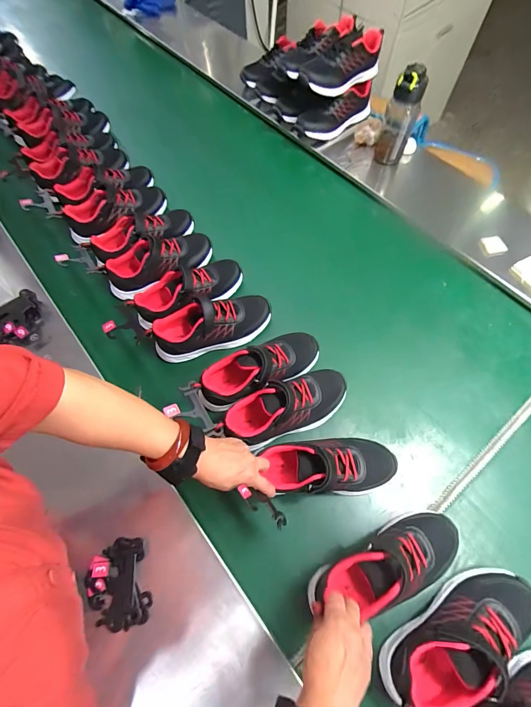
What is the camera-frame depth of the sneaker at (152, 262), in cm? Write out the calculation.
Opposite edges: (109, 283), (207, 237)
Actual size across the line of sight ≈ 23.6 cm
Size in pixels = √((207 - 109)² + (283 - 237)²) = 108 px
Focal length ≈ 330 px
Distance = focal length · actual size / size in pixels = 330 · 23.6 / 108 = 72.1 cm
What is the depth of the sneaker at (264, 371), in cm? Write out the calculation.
Opposite edges: (200, 396), (316, 340)
Actual size across the line of sight ≈ 23.8 cm
Size in pixels = √((316 - 200)² + (396 - 340)²) = 129 px
Distance = focal length · actual size / size in pixels = 330 · 23.8 / 129 = 60.9 cm
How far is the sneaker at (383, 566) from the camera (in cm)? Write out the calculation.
Opposite edges: (311, 612), (451, 521)
Actual size across the line of sight ≈ 23.7 cm
Size in pixels = √((451 - 311)² + (612 - 521)²) = 167 px
Distance = focal length · actual size / size in pixels = 330 · 23.7 / 167 = 46.8 cm
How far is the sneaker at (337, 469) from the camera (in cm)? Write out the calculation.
Opposite edges: (260, 456), (395, 456)
Actual size across the line of sight ≈ 22.1 cm
Size in pixels = 395 - 260 = 135 px
Distance = focal length · actual size / size in pixels = 330 · 22.1 / 135 = 54.0 cm
